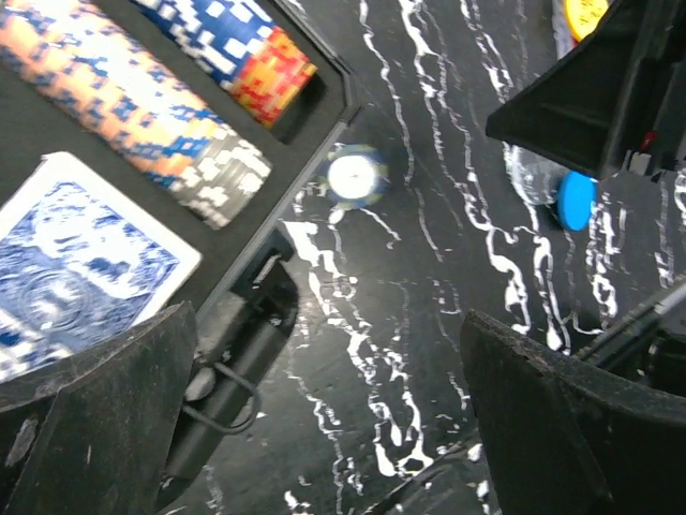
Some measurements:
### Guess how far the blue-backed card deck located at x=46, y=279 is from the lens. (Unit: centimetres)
16.5 cm.

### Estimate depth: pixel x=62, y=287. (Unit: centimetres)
16.8 cm.

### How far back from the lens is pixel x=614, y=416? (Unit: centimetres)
6.8 cm.

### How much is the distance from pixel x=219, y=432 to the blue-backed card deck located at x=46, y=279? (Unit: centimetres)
11.4 cm.

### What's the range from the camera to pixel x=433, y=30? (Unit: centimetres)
32.3 cm.

